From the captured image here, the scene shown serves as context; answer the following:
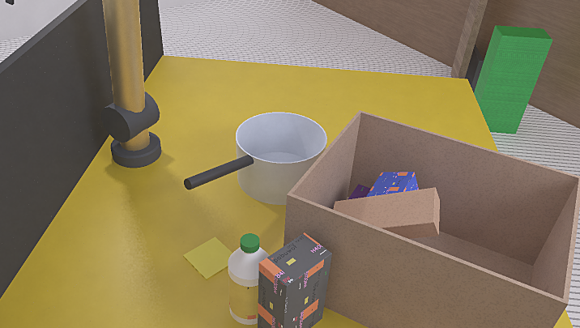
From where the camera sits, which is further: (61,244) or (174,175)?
(174,175)

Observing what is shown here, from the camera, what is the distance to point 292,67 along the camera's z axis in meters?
1.616

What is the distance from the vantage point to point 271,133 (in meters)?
1.197

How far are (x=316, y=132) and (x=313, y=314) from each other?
1.513 feet

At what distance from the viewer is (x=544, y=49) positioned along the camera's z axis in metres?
2.459

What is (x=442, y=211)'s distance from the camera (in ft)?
3.318

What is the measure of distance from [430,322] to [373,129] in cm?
38.6

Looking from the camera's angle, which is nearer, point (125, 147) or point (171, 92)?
point (125, 147)

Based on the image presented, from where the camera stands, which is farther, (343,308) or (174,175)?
(174,175)

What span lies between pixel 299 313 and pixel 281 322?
0.034m

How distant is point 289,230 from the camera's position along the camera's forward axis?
0.813 meters

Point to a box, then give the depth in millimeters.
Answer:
[398, 212], 794 millimeters

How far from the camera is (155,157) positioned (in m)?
1.175

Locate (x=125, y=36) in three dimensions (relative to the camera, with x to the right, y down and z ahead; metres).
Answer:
(-0.323, -0.251, 0.979)

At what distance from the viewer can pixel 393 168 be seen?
1.014 meters

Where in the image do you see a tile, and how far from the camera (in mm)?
[209,258], 941 mm

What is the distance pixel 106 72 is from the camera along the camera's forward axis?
1.211 metres

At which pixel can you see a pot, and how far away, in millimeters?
(272, 146), 1220 millimeters

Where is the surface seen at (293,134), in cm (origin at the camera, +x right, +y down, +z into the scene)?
(0.9, -7.2, 119.6)

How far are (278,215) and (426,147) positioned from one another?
0.331 metres
